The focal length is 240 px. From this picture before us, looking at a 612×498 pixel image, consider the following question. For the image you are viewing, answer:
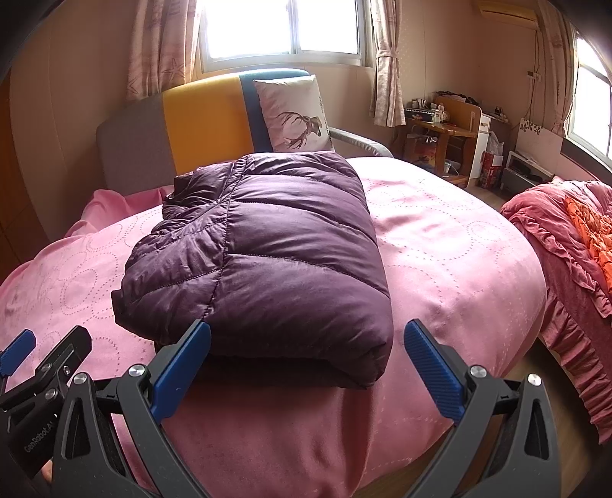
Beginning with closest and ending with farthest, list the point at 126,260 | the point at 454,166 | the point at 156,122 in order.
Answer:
the point at 126,260 < the point at 156,122 < the point at 454,166

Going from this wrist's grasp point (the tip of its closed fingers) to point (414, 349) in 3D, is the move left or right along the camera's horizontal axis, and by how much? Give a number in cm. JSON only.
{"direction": "right", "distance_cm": 5.1}

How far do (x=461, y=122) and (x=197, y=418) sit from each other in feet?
7.497

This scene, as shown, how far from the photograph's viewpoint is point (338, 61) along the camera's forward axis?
1.195 m

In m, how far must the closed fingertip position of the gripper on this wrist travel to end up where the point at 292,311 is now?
0.011

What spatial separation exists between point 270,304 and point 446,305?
0.198 metres

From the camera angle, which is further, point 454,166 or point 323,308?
point 454,166

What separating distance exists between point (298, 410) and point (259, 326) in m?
0.092

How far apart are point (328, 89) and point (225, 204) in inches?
57.49

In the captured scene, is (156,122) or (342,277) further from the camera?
(156,122)

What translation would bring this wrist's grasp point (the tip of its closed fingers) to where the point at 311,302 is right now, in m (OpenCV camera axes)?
(0.002, -0.009, 0.009)

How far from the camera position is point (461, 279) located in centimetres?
24.8

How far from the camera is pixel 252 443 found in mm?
137

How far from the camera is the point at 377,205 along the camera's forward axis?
1.323 ft

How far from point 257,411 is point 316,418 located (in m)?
0.048

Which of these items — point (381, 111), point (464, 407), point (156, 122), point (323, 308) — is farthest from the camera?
point (381, 111)

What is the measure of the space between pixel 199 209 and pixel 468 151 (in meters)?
2.097

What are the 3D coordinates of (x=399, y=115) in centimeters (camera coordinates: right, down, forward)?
(63.6, -95.8, 130.0)

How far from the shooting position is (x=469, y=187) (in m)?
1.718

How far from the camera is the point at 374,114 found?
142.4 centimetres

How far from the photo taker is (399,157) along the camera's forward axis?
67.90 inches

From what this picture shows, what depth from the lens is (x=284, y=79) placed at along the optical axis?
85.1cm

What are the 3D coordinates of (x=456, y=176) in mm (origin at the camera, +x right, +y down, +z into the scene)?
(1244, -659, 1588)

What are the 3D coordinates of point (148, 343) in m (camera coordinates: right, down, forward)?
(-0.170, 0.094, 0.200)

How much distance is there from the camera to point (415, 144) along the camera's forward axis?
5.036 feet

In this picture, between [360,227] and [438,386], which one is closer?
[438,386]

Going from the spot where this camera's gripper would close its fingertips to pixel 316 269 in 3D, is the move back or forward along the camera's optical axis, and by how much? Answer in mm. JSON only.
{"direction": "forward", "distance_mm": 27}
